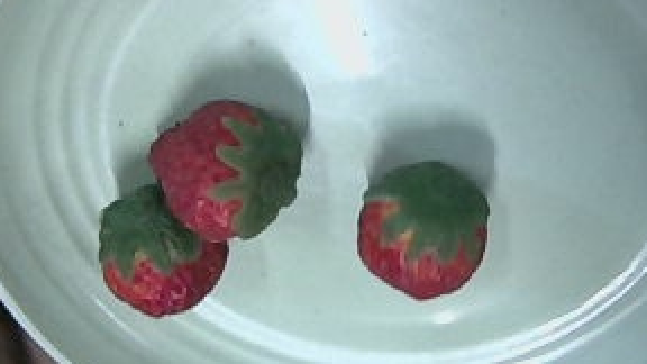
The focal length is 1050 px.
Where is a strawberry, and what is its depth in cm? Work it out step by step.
Position in the image: (228, 162)
Edge pixels: (176, 217), (275, 118)
Size in the image = √((275 − 176)² + (217 − 118)²) = 140 px
Actual size ≈ 3.1 cm
Depth = focal length × actual size ÷ size in the image = 1050 × 3.1 ÷ 140 = 23.2 cm
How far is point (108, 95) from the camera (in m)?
0.239
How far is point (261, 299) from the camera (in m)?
0.283
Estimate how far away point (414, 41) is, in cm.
22.8
